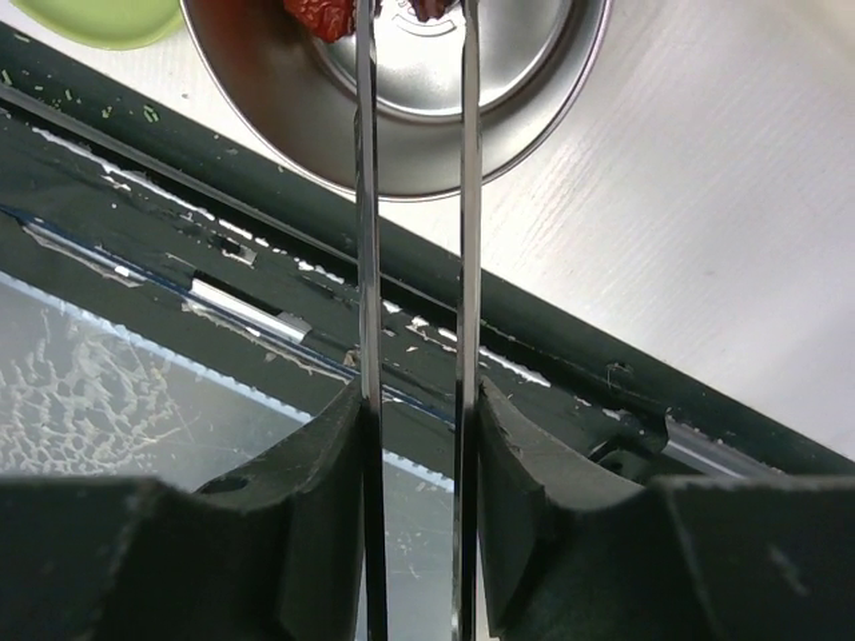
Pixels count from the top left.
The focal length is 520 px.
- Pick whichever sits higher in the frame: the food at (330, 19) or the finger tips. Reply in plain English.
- In the frame, the food at (330, 19) appears higher than the finger tips.
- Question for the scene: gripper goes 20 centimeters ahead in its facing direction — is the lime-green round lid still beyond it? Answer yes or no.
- no
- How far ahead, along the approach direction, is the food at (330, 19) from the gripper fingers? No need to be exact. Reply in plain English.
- The approach-axis offset between the TCP and the food at (330, 19) is 11 centimeters.
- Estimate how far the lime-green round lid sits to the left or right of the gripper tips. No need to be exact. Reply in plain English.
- The side offset from the fingertips to the lime-green round lid works out to 13 centimeters left.
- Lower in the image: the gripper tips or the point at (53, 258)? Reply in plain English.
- The gripper tips are lower in the image.
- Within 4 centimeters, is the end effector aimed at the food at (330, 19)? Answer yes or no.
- no
